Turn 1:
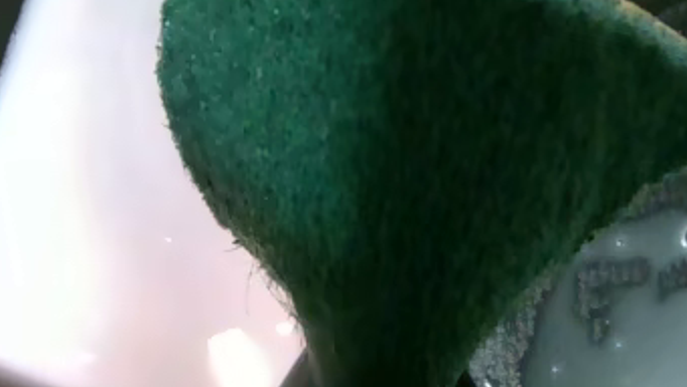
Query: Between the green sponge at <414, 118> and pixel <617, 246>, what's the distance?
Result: roughly 233 millimetres
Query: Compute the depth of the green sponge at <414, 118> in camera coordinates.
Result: roughly 67 millimetres
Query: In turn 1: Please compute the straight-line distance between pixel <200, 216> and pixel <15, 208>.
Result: roughly 80 millimetres
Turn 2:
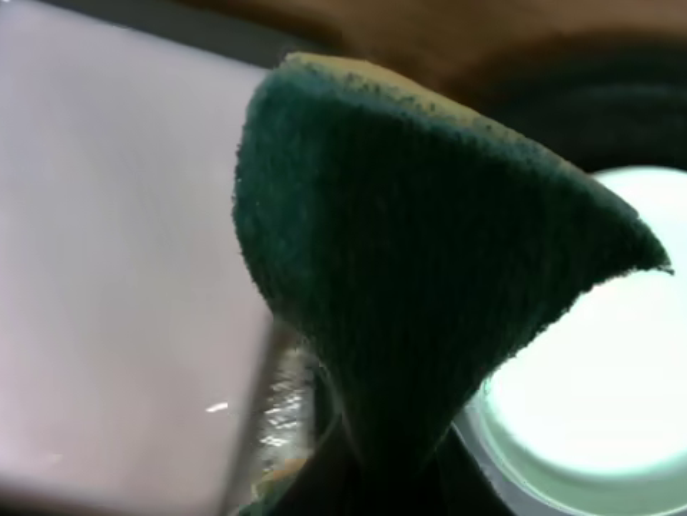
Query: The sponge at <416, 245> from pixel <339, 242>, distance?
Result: roughly 11 millimetres
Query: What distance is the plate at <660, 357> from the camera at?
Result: roughly 240 millimetres
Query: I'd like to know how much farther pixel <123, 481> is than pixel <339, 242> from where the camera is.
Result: roughly 189 millimetres
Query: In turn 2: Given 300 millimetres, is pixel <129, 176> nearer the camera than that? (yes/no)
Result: yes
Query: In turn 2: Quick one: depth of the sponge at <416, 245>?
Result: roughly 67 millimetres
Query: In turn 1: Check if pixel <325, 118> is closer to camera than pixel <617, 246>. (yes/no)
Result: yes
